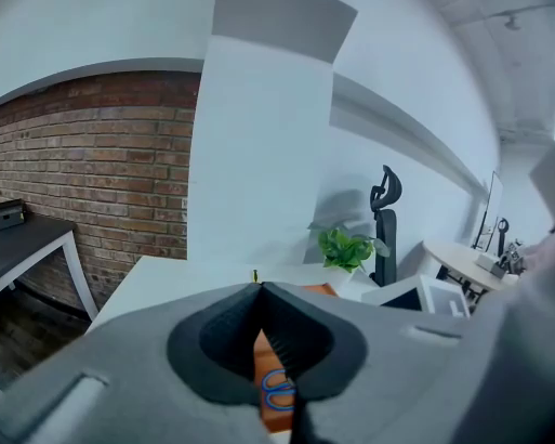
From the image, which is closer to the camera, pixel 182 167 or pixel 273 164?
pixel 273 164

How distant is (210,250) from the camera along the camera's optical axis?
1.676 ft

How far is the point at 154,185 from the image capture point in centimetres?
55.7

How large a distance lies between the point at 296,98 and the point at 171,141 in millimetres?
498

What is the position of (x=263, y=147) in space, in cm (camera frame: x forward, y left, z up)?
(44.8, 3.9, 21.8)

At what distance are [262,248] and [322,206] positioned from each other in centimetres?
40.2

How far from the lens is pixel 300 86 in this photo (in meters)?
0.408

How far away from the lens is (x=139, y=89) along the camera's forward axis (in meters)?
0.389

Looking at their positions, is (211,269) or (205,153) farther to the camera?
(211,269)

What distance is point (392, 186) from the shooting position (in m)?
0.558

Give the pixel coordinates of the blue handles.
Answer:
(280,391)

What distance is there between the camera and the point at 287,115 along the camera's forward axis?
43.1cm

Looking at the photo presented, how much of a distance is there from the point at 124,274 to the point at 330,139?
1.248 m

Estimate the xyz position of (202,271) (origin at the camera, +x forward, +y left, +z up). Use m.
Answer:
(0.474, 0.231, -0.159)

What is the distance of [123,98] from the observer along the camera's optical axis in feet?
1.245

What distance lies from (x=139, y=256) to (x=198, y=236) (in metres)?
0.461

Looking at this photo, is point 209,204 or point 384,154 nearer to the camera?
point 209,204

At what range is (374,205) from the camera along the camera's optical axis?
60.4cm
